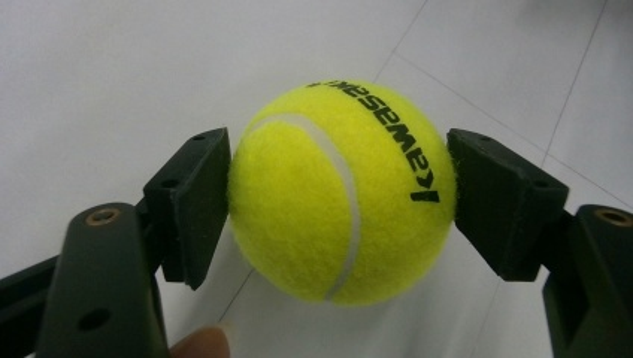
the surface at column 399, row 29 camera range (centimetres) = 16.7
the surface at column 170, row 303 camera distance (centimetres) = 11.2
estimated depth of the surface at column 223, row 282 (centimetres) = 11.8
the surface at column 148, row 24 z distance from camera (centimetres) = 14.0
the surface at column 8, row 166 depth estimate (centimetres) = 11.4
